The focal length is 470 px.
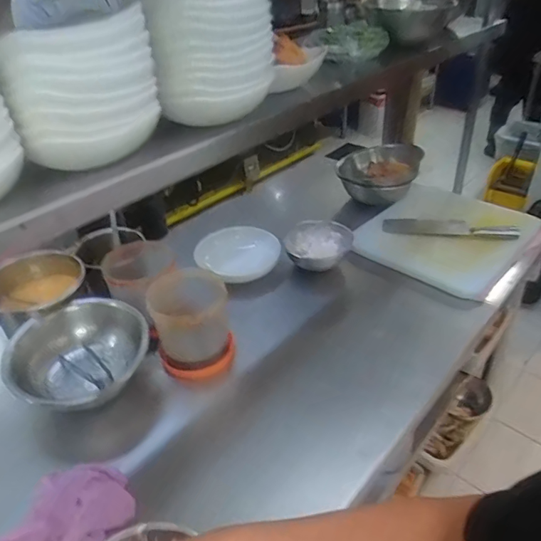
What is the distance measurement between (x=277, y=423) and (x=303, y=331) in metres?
0.182

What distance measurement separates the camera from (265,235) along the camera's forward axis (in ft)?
3.983

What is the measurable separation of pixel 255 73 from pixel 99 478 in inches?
24.03

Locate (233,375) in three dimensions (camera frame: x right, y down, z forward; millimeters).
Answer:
(-68, 195, 877)

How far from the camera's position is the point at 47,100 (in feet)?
1.399

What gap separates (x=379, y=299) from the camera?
3.422ft

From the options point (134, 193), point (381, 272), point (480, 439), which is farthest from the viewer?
point (480, 439)

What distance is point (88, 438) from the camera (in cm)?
84.9

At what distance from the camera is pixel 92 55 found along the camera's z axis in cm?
42.6

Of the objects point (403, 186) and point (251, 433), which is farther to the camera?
point (403, 186)

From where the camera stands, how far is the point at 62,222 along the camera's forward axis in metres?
0.448

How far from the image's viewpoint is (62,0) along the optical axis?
15.30 inches

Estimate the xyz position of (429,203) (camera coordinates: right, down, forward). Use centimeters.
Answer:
(43.0, -18.2, 127.7)

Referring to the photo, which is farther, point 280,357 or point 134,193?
point 280,357

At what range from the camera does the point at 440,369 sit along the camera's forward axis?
90.7 centimetres

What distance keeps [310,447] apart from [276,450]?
0.063m

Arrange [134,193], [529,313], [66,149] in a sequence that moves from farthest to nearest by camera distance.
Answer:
[529,313] > [134,193] > [66,149]

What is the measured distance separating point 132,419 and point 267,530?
0.500 metres

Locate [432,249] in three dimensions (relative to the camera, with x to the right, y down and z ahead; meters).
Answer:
(0.393, -0.051, 1.149)

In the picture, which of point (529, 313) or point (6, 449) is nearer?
point (6, 449)

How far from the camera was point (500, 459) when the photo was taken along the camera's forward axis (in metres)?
1.560

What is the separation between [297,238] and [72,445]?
681 mm

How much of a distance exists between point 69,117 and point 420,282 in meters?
0.828
